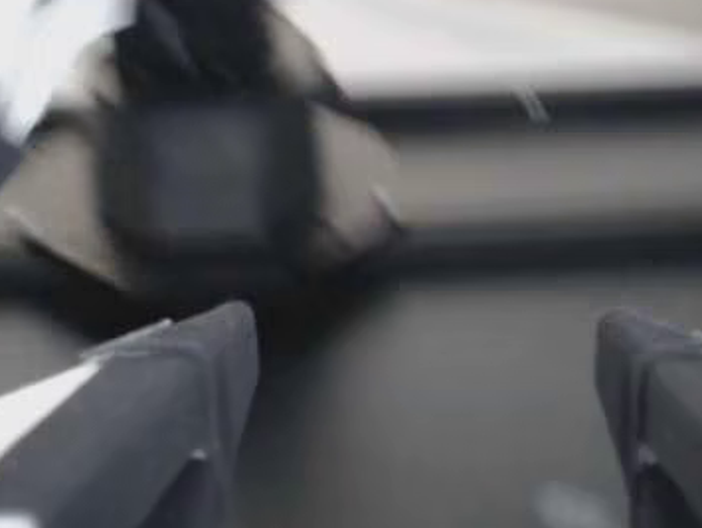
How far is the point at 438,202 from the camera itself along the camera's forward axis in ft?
2.53

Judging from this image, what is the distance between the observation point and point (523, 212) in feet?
2.48

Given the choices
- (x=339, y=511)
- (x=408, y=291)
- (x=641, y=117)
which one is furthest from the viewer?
(x=641, y=117)

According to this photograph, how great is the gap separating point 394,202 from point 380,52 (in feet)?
0.62

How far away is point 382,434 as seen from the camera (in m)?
0.57

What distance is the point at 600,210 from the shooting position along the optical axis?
0.76 m

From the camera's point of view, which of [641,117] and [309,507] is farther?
[641,117]

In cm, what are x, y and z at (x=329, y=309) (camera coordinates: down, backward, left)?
(2.4, -65.6, 1.1)

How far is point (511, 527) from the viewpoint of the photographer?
1.704 ft

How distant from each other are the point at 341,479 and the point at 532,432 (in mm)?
94

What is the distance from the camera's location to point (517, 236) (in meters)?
0.72

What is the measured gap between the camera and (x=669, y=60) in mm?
907

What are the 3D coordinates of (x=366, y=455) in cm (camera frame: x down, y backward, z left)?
(8.6, -56.1, -0.7)

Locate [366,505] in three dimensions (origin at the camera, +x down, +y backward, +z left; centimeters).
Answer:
(10.3, -53.2, -0.7)

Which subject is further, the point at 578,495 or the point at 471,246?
the point at 471,246

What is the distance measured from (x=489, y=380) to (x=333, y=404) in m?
0.08

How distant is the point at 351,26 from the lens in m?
0.91

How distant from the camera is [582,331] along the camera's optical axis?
646mm

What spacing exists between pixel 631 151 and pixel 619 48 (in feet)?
0.35

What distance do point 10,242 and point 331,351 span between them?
20.6 centimetres

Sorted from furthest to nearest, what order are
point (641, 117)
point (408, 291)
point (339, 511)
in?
point (641, 117), point (408, 291), point (339, 511)

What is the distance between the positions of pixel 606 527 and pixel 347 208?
228 mm
